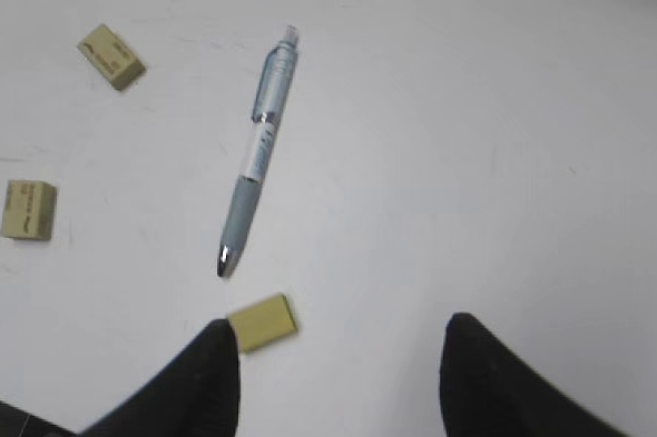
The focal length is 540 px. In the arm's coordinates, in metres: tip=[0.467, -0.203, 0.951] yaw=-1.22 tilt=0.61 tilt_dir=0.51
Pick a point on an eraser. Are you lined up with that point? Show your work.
Eraser: at (258, 325)
Going straight down, the gripper lands at: (368, 350)
Offset right in the image ≈ -0.053 m
Offset up in the image ≈ 0.013 m
Image right, in the arm's axes = (cos(yaw), sin(yaw)) = (cos(-1.22), sin(-1.22)) = (0.344, -0.939)
Image up, in the arm's axes = (-sin(yaw), cos(yaw)) = (0.939, 0.344)
Move = offset right × image right + offset up × image up = -0.053 × (0.344, -0.939) + 0.013 × (0.939, 0.344) = (-0.006, 0.054) m
New position = tip + move = (0.467, -0.203) + (-0.006, 0.054) = (0.461, -0.149) m
Length of the move = √((-0.006)² + 0.054²) = 0.054 m
Lined up (within 0.02 m)? 0.054 ≥ 0.02, so no
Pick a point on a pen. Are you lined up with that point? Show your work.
Pen: at (278, 69)
Going straight down, the gripper lands at: (368, 350)
Offset right in the image ≈ -0.047 m
Offset up in the image ≈ 0.150 m
Image right, in the arm's axes = (cos(yaw), sin(yaw)) = (cos(-1.22), sin(-1.22)) = (0.344, -0.939)
Image up, in the arm's axes = (-sin(yaw), cos(yaw)) = (0.939, 0.344)
Move = offset right × image right + offset up × image up = -0.047 × (0.344, -0.939) + 0.150 × (0.939, 0.344) = (0.125, 0.096) m
New position = tip + move = (0.467, -0.203) + (0.125, 0.096) = (0.592, -0.107) m
Length of the move = √(0.125² + 0.096²) = 0.158 m
Lined up (within 0.02 m)? 0.158 ≥ 0.02, so no
